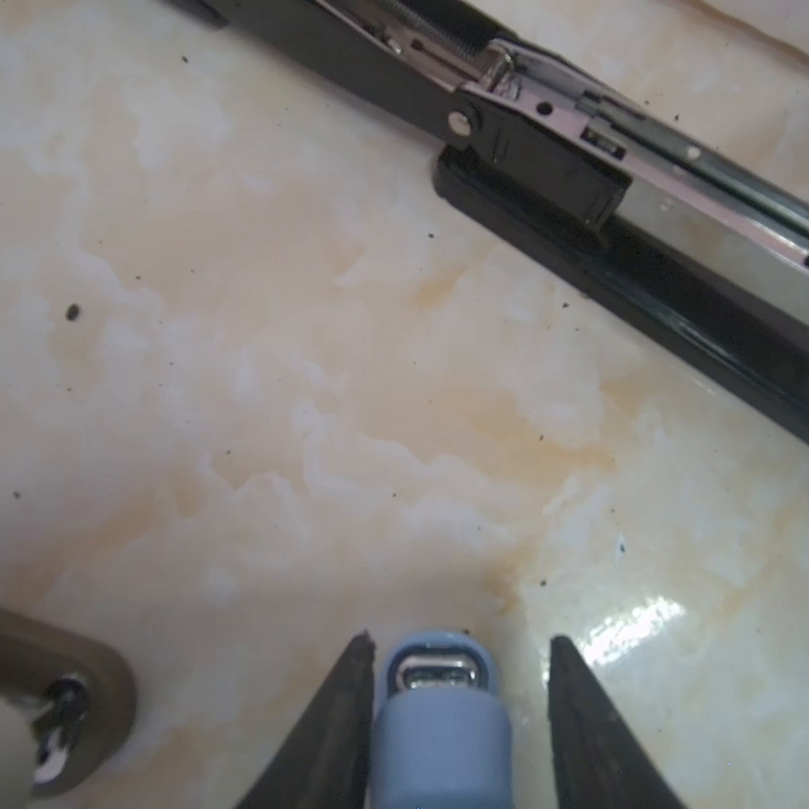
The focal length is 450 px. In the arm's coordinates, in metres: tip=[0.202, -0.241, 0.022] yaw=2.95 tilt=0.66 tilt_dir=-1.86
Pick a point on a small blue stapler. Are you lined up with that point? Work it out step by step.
Small blue stapler: at (443, 729)
Where the gripper would land if lowered straight down: (453, 665)
Error right in the image ≈ -0.002 m
Error up in the image ≈ -0.004 m
Image right, in the arm's axes = (cos(yaw), sin(yaw)) = (cos(2.95), sin(2.95)) = (-0.982, 0.190)
Image up, in the arm's axes = (-sin(yaw), cos(yaw)) = (-0.190, -0.982)
Move = error right × image right + error up × image up = -0.002 × (-0.982, 0.190) + (-0.004) × (-0.190, -0.982) = (0.003, 0.004) m
New position = tip + move = (0.202, -0.241) + (0.003, 0.004) = (0.205, -0.237) m
Length of the move = √(0.003² + 0.004²) = 0.005 m
Lined up (within 0.02 m)? 0.005 < 0.02, so yes
